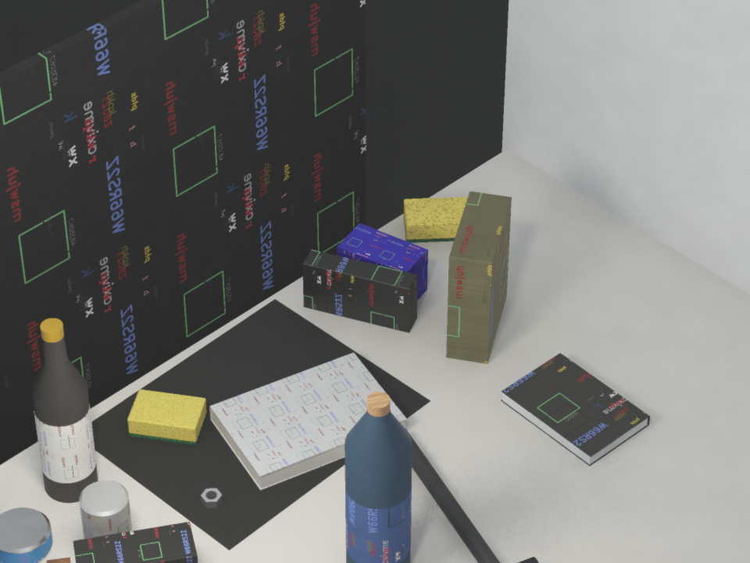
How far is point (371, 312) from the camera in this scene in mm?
3481

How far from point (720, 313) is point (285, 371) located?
677 millimetres

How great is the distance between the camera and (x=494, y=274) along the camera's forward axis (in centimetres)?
334.2

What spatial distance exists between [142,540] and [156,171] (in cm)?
92.2

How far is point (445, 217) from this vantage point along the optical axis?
3.629 meters

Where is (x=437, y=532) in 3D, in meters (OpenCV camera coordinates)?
(0.086, 0.348, 3.172)

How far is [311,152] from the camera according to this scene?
13.311 feet

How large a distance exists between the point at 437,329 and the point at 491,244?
0.711 ft

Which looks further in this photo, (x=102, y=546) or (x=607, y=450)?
(x=607, y=450)

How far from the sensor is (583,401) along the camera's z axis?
3.341 meters

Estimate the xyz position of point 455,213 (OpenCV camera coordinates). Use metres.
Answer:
(0.128, -0.107, 3.636)

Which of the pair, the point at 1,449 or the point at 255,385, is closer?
the point at 255,385

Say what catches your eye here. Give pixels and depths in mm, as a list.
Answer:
- bottle (62,420): 3109 mm
- book (575,409): 3329 mm

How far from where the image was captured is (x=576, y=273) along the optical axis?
3.587 metres

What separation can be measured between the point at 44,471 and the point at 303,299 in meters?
0.530

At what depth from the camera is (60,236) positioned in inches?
145.12

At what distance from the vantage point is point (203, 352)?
3.448m

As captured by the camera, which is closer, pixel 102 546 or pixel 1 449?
pixel 102 546
